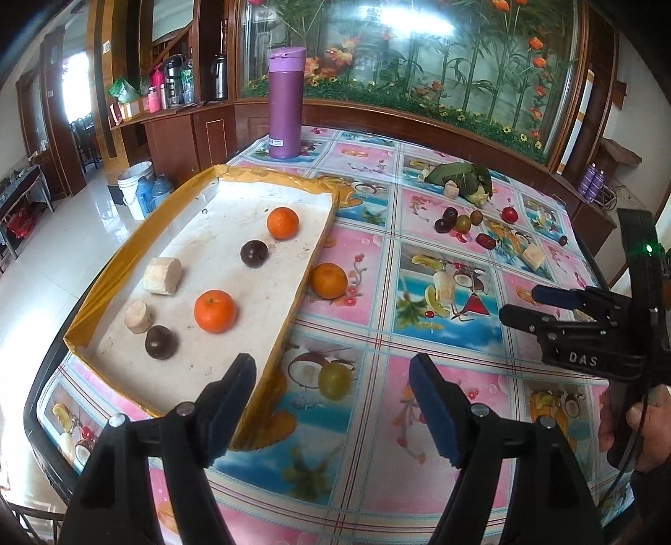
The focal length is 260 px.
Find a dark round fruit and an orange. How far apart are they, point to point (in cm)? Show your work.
Dark round fruit: at (255, 250), depth ~ 24.1 cm
Orange: at (329, 282), depth ~ 21.9 cm
Offset across the image ~ 7.9 cm
Depth offset = 24.1 - 21.9 = 2.2 cm
Distance = sqrt(offset across the image**2 + depth offset**2) = sqrt(7.9**2 + 2.2**2) = 8.2 cm
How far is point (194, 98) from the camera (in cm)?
104.5
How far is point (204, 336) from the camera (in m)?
0.197
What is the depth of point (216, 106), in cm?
102.6
